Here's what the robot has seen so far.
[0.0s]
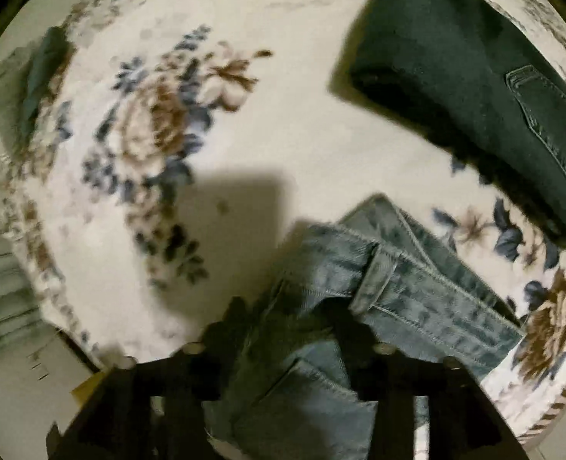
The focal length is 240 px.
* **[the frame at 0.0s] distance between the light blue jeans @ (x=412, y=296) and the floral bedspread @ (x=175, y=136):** 208 millimetres.
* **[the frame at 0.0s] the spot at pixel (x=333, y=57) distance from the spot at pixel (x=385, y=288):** 167 millimetres.
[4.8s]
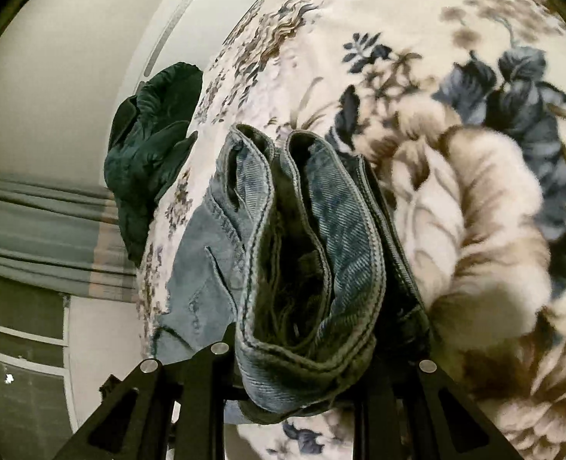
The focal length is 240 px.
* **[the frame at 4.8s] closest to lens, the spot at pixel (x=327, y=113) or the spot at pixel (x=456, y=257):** The spot at pixel (x=456, y=257).
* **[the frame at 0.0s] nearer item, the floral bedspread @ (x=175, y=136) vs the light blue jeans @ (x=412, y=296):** The light blue jeans.
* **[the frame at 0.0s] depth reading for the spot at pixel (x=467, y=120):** 93 millimetres.
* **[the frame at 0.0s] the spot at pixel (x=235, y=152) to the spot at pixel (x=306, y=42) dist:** 110 millimetres.
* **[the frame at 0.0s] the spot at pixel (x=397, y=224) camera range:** 126 millimetres.
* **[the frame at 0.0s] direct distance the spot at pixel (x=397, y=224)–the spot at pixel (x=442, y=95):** 83 millimetres.
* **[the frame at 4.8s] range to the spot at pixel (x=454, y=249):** 104 millimetres.
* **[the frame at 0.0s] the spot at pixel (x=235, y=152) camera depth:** 158 millimetres.
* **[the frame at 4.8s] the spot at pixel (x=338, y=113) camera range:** 194 millimetres.
